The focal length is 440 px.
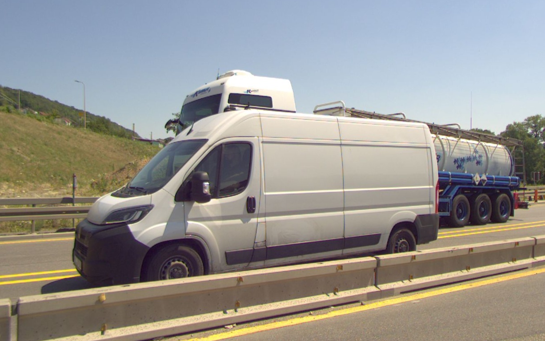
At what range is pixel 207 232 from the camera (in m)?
5.47

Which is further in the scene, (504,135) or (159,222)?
(504,135)

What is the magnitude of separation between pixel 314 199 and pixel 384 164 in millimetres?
1600

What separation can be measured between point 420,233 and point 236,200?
149 inches

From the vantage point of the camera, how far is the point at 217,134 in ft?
21.2

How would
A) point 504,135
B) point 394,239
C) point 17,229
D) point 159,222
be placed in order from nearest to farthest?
point 159,222 < point 394,239 < point 17,229 < point 504,135

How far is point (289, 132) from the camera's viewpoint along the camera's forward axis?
626 cm

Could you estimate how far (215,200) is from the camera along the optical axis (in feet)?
18.4

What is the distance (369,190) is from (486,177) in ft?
32.0

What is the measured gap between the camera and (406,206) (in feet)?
24.7

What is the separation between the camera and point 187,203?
5430 millimetres

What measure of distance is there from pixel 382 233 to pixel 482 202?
932 centimetres

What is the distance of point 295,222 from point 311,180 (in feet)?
2.09

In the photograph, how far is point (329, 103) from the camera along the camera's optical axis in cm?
1280

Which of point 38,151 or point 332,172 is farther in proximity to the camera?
point 38,151

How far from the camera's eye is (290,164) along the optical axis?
243 inches

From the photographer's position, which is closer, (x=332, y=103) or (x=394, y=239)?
(x=394, y=239)

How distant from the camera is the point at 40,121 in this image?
170ft

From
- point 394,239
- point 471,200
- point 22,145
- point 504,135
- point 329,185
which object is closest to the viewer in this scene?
point 329,185

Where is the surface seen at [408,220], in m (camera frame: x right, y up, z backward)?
(2.36, -0.83, -7.56)

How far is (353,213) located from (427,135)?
227 cm

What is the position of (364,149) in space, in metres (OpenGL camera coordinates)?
(1.49, 0.32, -7.04)

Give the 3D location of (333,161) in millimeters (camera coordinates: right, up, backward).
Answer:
(930, 136, -6654)
